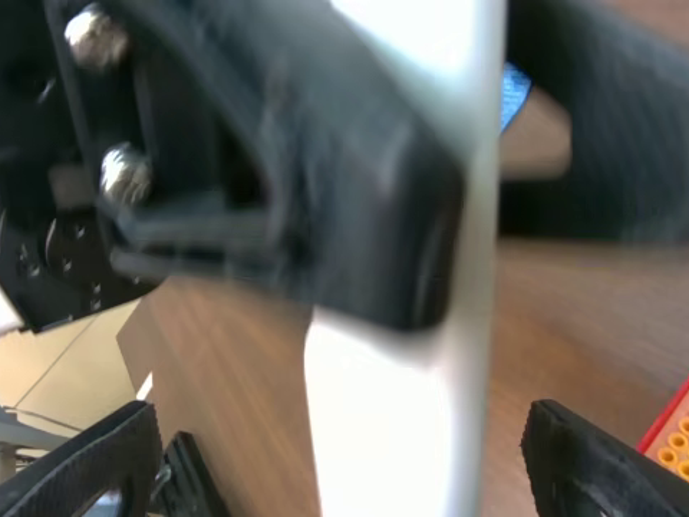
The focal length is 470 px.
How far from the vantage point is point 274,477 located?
17.94 inches

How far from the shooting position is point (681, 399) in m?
0.237

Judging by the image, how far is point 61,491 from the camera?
67mm

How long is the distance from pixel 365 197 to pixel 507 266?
37.7cm

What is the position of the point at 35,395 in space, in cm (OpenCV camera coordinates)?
(-92.0, 40.8, 137.5)

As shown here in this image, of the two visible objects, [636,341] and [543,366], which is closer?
[636,341]

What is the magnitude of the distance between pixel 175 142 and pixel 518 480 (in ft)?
1.069

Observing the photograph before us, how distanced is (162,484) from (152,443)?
50.6cm

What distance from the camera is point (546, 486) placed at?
0.281ft

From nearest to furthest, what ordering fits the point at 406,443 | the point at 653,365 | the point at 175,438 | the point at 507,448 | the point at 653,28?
the point at 406,443
the point at 653,365
the point at 507,448
the point at 653,28
the point at 175,438

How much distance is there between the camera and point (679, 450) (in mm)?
228

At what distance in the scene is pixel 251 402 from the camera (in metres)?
0.527

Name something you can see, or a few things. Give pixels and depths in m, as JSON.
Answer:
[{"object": "white shaft", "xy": [386, 388], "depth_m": 0.065}]

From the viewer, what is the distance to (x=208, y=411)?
57.0cm

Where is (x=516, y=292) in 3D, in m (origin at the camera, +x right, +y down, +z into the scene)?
(0.141, 0.028, 0.386)

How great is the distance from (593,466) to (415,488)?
0.029 metres

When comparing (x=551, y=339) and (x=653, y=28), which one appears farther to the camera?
(x=653, y=28)

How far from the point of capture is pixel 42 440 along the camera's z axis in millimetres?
965
